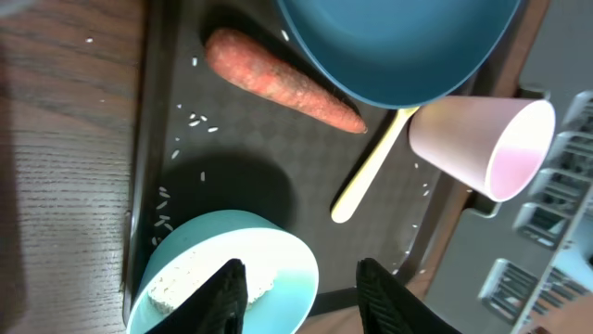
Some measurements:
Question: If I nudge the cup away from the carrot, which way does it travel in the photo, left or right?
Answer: Right.

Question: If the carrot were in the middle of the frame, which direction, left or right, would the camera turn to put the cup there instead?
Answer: Right.

